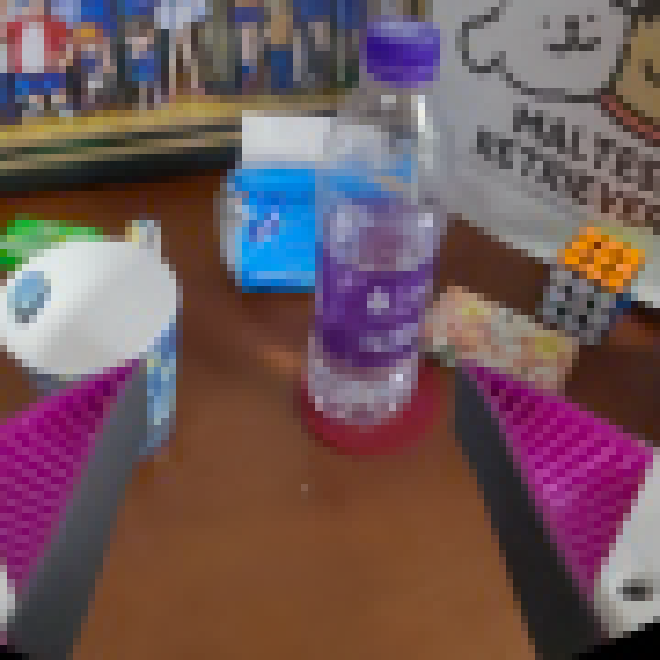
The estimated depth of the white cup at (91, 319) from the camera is 34.0 centimetres.
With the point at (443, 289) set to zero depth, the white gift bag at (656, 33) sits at -13.8 centimetres.
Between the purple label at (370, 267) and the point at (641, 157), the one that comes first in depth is the purple label at (370, 267).
